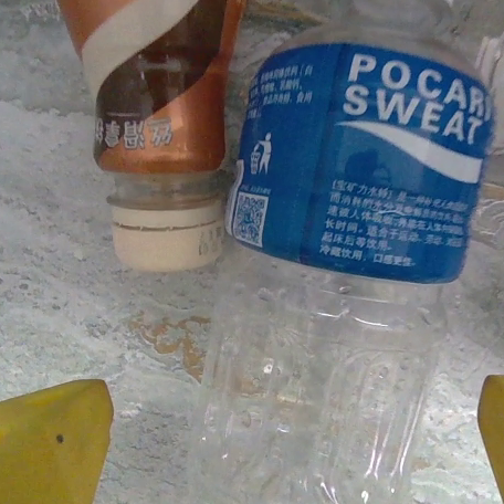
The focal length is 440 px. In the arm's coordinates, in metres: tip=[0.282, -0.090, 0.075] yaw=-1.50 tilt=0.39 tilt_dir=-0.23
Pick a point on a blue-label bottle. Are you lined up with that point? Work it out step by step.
Blue-label bottle: pixel (363, 185)
Where the gripper would land: (272, 325)
Offset right in the picture: about 0.015 m
Offset up in the picture: about 0.046 m
Picture right, in the arm's axes = (cos(yaw), sin(yaw)) = (cos(-1.50), sin(-1.50)) = (0.071, -0.997)
Picture up, in the arm's axes = (-sin(yaw), cos(yaw)) = (0.997, 0.071)
Move = offset right * picture right + offset up * picture up = 0.015 * (0.071, -0.997) + 0.046 * (0.997, 0.071) = (0.047, -0.012) m
Target = tip + move = (0.282, -0.090) + (0.047, -0.012) = (0.329, -0.102) m
Distance to move = sqrt(0.047^2 + (-0.012)^2) = 0.049 m
Lined up (within 0.02 m)? 0.049 >= 0.02, so no
